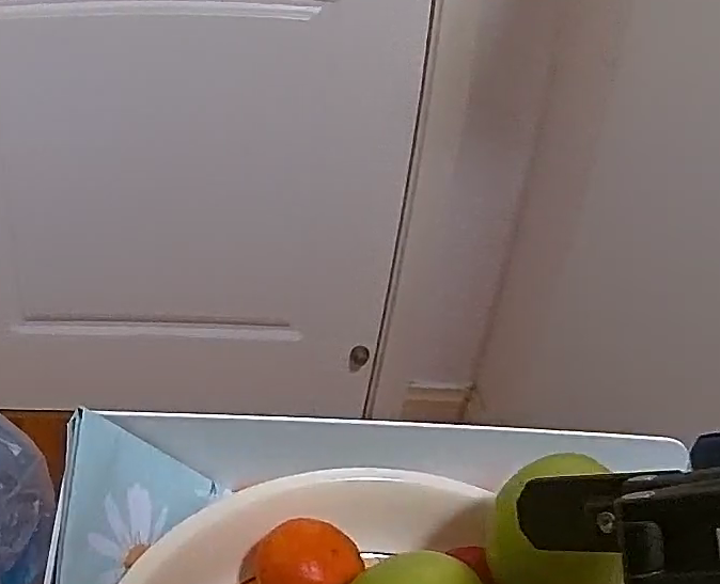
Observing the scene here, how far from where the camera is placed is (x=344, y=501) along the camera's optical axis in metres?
0.289

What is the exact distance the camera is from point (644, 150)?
0.922 m

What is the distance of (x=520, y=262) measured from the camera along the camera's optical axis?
130.0 centimetres

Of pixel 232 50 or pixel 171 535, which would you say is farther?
pixel 232 50

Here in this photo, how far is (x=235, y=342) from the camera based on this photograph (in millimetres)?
1367

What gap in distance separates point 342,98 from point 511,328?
18.32 inches

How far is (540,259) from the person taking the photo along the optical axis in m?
1.231

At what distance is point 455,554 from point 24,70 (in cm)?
101.1

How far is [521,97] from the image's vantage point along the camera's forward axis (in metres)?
1.191

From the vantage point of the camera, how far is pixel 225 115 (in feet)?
3.748

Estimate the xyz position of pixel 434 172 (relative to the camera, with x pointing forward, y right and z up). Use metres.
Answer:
(1.242, 0.120, 0.188)

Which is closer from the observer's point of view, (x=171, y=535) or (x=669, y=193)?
(x=171, y=535)

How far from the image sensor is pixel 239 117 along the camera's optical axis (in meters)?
1.149

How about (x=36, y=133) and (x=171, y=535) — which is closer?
(x=171, y=535)

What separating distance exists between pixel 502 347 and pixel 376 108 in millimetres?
464

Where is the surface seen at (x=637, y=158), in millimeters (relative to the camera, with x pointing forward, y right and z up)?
(938, 346, 174)

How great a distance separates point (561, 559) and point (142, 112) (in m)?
1.018

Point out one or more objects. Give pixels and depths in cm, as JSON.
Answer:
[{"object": "small tangerine", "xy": [304, 569], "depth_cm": 25.0}, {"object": "white door", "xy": [161, 80], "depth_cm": 109.6}]
